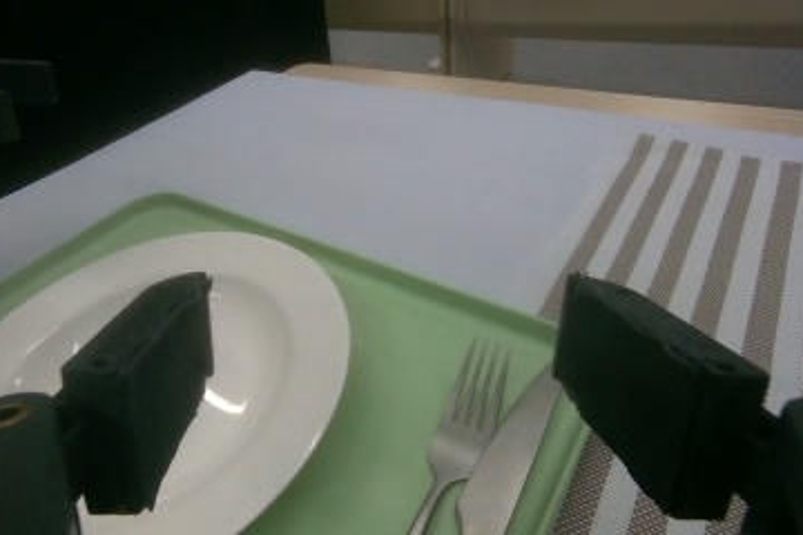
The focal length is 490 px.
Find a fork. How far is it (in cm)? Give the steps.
Position in the image: (465, 431)
Opposite edges: (435, 433), (483, 451)
Size in pixels = sqrt((483 - 435)**2 + (451 - 433)**2) = 51 px
Physical size ~ 2.1 cm
Distance from the camera = focal length * physical size / size in pixels = 490 * 2.1 / 51 = 20.2 cm
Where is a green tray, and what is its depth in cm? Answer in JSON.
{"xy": [358, 489], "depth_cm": 20.7}
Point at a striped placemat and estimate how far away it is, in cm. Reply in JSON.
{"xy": [699, 235], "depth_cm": 29.5}
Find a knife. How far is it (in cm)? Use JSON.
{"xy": [498, 478], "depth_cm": 19.6}
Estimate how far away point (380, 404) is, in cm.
23.6
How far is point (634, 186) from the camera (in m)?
0.345
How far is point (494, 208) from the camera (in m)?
0.354
